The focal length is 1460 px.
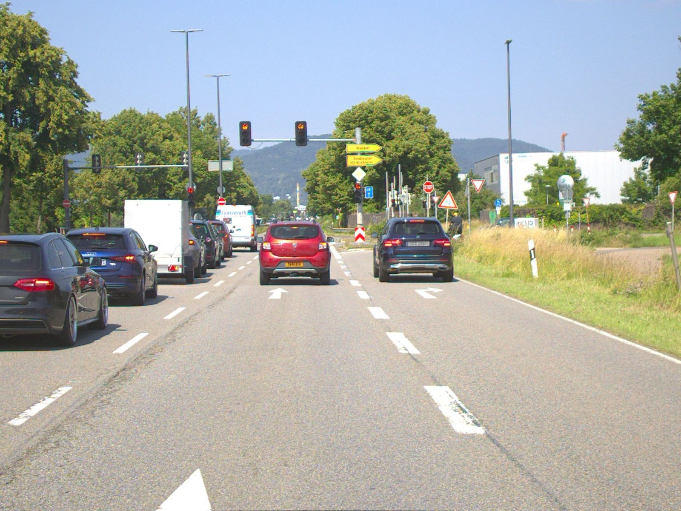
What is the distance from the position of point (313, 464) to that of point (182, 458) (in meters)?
0.90

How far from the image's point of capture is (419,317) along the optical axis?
2337 centimetres

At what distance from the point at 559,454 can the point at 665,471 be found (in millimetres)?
946

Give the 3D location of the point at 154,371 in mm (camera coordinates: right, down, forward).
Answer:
(-1922, 1188, 15067)

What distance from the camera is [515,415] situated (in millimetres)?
11646

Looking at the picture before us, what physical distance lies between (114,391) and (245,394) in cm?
123

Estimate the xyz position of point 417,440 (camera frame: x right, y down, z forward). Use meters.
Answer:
(0.54, 1.30, 10.37)

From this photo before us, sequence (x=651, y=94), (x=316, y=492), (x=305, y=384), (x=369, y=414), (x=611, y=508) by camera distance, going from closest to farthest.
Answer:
(x=611, y=508), (x=316, y=492), (x=369, y=414), (x=305, y=384), (x=651, y=94)

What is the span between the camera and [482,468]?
918 cm

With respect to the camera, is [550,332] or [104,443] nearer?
[104,443]

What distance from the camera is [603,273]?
34932 millimetres

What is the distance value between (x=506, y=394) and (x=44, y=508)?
5.95m

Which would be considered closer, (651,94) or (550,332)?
(550,332)

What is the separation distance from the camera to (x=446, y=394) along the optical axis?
13.0 metres

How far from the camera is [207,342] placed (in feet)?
61.2

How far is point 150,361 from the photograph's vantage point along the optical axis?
16.1 meters

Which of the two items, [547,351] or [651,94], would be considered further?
[651,94]

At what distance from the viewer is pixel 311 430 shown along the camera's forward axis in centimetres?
1079

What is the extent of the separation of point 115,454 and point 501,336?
10.4 metres

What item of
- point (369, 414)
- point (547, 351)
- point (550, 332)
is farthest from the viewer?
point (550, 332)

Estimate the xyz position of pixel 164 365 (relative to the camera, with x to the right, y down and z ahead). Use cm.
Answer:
(-188, 117, 1559)

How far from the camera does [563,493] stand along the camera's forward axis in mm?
8360

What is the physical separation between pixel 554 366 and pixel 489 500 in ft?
24.9
